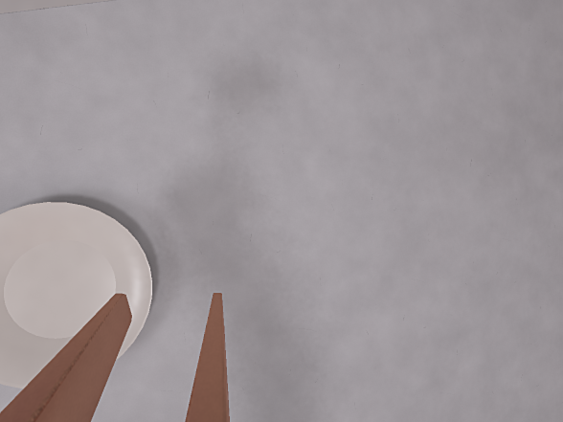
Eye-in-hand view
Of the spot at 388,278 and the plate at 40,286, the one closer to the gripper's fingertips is the plate.
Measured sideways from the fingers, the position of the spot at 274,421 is 55 mm right.
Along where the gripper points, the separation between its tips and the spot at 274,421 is 77 mm.
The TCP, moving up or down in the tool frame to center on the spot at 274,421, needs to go 263 mm down.
